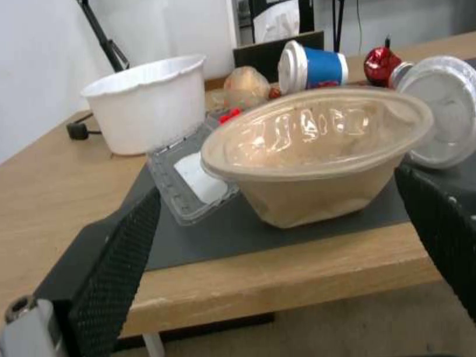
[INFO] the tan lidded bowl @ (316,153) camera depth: 32.6 centimeters.
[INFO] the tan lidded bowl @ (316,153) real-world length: 17.7 centimeters.
